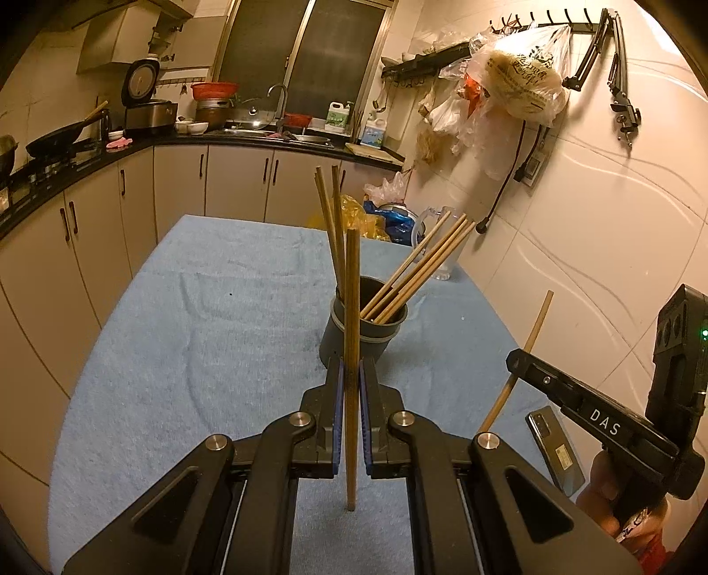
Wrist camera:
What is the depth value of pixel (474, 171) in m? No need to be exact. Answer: About 0.80 meters.
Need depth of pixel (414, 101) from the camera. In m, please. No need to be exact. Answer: About 1.21 meters.
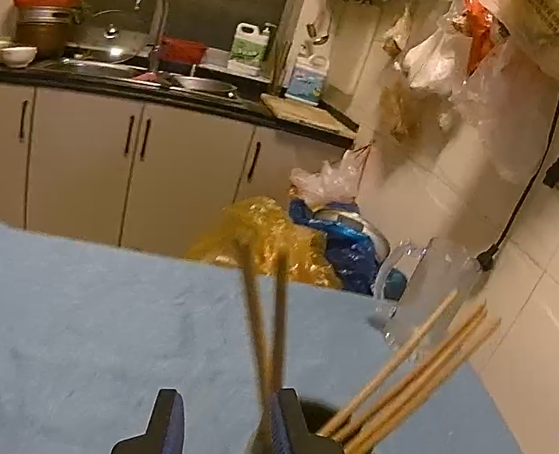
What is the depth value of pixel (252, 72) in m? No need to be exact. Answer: About 1.84 meters.
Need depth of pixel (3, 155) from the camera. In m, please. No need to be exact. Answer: About 1.27 meters.
